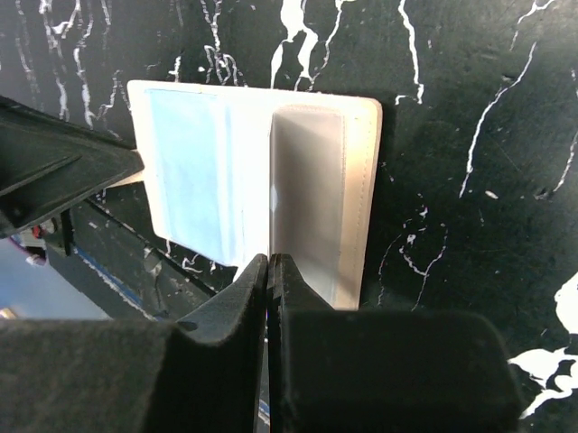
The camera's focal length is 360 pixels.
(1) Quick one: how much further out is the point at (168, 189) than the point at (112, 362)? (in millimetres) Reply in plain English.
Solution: The depth of the point at (168, 189) exceeds that of the point at (112, 362) by 190 mm.
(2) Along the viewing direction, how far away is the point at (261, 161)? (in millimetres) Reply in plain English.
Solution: The distance between the lens and the point at (261, 161) is 170 mm.
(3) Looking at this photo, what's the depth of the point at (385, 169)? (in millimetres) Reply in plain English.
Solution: The point at (385, 169) is at a depth of 149 mm.
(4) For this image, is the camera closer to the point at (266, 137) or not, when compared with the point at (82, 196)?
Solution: Yes.
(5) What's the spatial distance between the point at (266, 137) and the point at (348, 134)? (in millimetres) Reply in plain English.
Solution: From the point at (266, 137) to the point at (348, 134) it is 40 mm.
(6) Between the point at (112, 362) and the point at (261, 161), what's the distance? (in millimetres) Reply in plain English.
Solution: The point at (261, 161) lies at a distance from the point at (112, 362) of about 145 mm.
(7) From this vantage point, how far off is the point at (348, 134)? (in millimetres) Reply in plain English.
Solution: The point at (348, 134) sits 145 mm from the camera.
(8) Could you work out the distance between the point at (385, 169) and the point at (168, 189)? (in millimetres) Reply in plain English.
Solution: The 3D distance between the point at (385, 169) and the point at (168, 189) comes to 136 mm.
